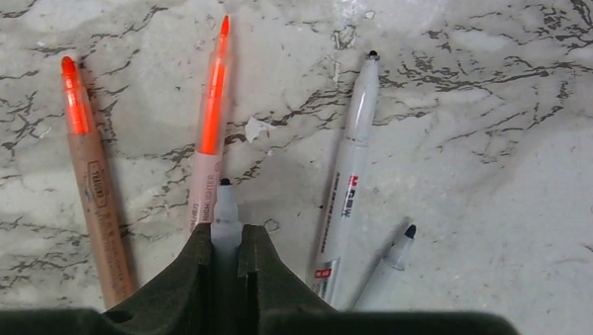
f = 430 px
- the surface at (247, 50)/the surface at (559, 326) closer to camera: The surface at (247, 50).
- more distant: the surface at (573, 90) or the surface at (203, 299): The surface at (573, 90).
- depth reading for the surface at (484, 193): 16.2 cm.
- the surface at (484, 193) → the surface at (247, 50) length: 9.9 cm.
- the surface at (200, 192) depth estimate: 15.1 cm.
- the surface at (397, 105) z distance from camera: 15.2 cm.
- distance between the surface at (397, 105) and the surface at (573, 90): 5.8 cm.
